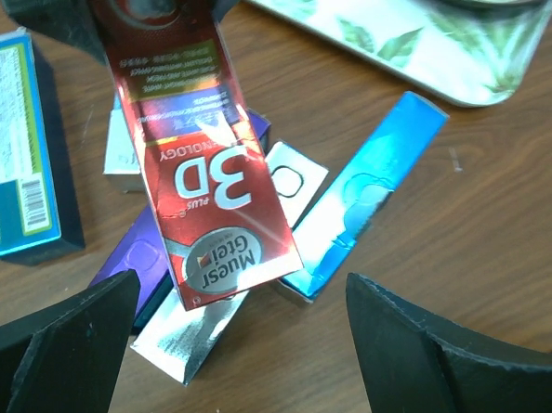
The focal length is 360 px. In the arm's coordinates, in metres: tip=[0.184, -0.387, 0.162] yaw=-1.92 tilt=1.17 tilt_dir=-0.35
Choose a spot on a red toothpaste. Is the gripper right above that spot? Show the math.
Red toothpaste: at (224, 229)
Going straight down, the gripper lands at: (240, 286)
Error right in the image ≈ -0.007 m
Error up in the image ≈ 0.023 m
Image right, in the arm's axes = (cos(yaw), sin(yaw)) = (cos(-1.92), sin(-1.92)) = (-0.342, -0.940)
Image up, in the arm's axes = (-sin(yaw), cos(yaw)) = (0.940, -0.342)
Move = error right × image right + error up × image up = -0.007 × (-0.342, -0.940) + 0.023 × (0.940, -0.342) = (0.024, -0.001) m
New position = tip + move = (0.184, -0.387) + (0.024, -0.001) = (0.208, -0.388) m
Length of the move = √(0.024² + (-0.001)²) = 0.024 m
Lined up (within 0.02 m)? 0.024 ≥ 0.02, so no
